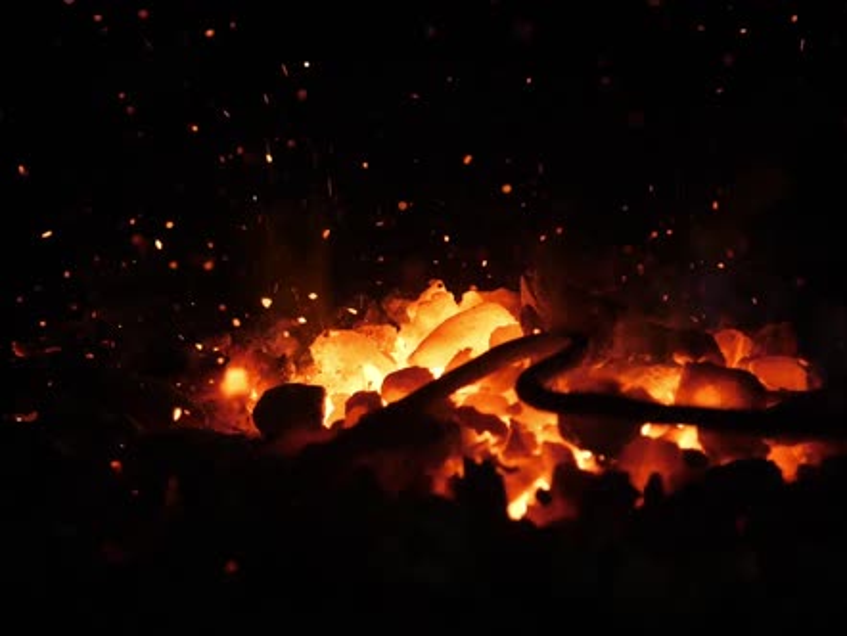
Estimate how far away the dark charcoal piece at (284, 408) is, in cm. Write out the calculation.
Edge pixels: (251, 411), (324, 411)
Actual span ≈ 4.2 cm
Span in the image = 324 - 251 = 73 px
Focal length ≈ 1560 px
Depth = focal length · actual span / span in the image = 1560 · 4.2 / 73 = 89.8 cm
